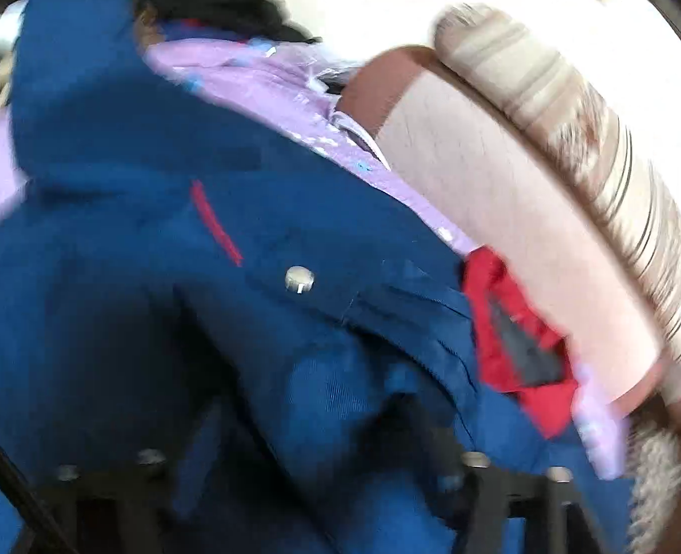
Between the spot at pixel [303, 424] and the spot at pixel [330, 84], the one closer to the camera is the spot at pixel [303, 424].
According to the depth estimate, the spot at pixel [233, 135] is 21.9 centimetres from the camera.
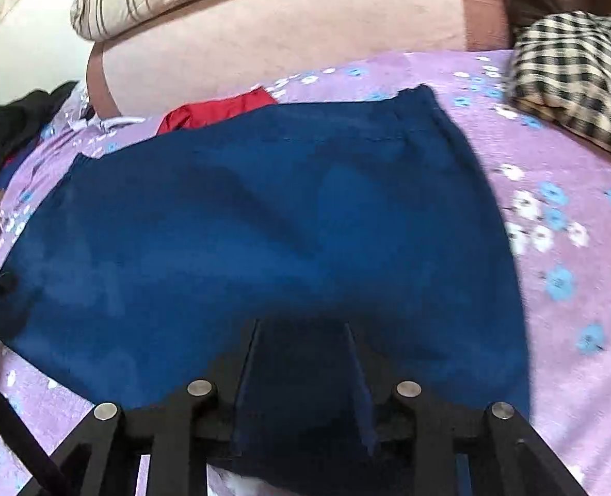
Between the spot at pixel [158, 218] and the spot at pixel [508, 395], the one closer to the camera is the spot at pixel [508, 395].
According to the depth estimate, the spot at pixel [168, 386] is 16.9 centimetres from the camera.
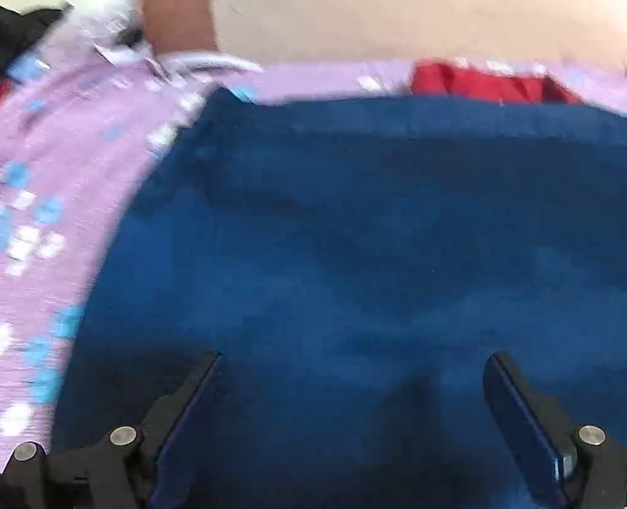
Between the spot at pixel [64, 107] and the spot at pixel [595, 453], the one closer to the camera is the spot at pixel [595, 453].
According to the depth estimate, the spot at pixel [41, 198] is 24.6 centimetres from the camera.
